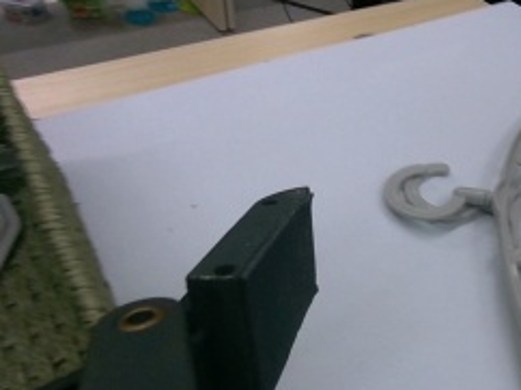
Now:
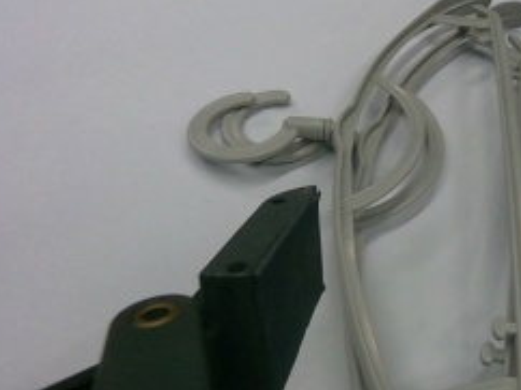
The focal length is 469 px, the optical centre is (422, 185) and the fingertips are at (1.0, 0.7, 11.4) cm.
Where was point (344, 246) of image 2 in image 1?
[515, 287]
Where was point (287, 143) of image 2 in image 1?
[459, 207]
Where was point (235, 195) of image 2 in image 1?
[421, 243]
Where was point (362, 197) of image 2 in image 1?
out of view
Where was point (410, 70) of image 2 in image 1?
out of view
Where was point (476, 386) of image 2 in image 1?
out of view
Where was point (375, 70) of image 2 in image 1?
[515, 149]
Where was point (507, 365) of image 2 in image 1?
out of view
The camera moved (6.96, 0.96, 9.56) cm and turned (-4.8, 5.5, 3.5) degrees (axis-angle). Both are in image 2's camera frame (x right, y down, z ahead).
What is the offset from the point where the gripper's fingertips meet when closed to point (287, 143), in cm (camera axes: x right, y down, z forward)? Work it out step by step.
In image 1: (459, 207)
Lens distortion: small
Corrected for the turn = (459, 207) rotated by (4.8, -5.5, -3.5) degrees = (414, 167)
Parallax in x = 414 - 287 = 127 px
Pixels from centre = 414 - 422 = -8 px
Depth = (focal length * move right - pixels from centre * move ahead) / parallax = (469 * 6.96 - (-8) * 9.56) / 127 = (3264.24 - (-76.48)) / 127 = 3340.72 / 127 = 26.3 cm
Right of the camera = (x - centre x) * depth / focal length = (287 - 422) * 26.3 / 469 = -7.6 cm
Down from the camera = (y - centre y) * depth / focal length = (143 - 185) * 26.3 / 469 = -2.4 cm
Offset = (right, down, depth) - fingertips = (-7.6, -2.4, 26.3) - (1.0, 0.7, 11.4) = (-8.6, -3.1, 14.9) cm
Would closing now pinch that exact spot? no
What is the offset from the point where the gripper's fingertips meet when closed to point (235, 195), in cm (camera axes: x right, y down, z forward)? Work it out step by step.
In image 1: (421, 243)
Lens distortion: small
Corrected for the turn = (421, 243) rotated by (4.8, -5.5, -3.5) degrees = (378, 205)
Parallax in x = 378 - 235 = 143 px
Pixels from centre = 378 - 422 = -44 px
Depth = (focal length * move right - pixels from centre * move ahead) / parallax = (469 * 6.96 - (-44) * 9.56) / 143 = (3264.24 - (-420.64)) / 143 = 3684.88 / 143 = 25.8 cm
Right of the camera = (x - centre x) * depth / focal length = (235 - 422) * 25.8 / 469 = -10.3 cm
Down from the camera = (y - centre y) * depth / focal length = (195 - 185) * 25.8 / 469 = 0.6 cm
Offset = (right, down, depth) - fingertips = (-10.3, 0.6, 25.8) - (1.0, 0.7, 11.4) = (-11.3, -0.1, 14.4) cm
Would closing now pinch that exact spot? no
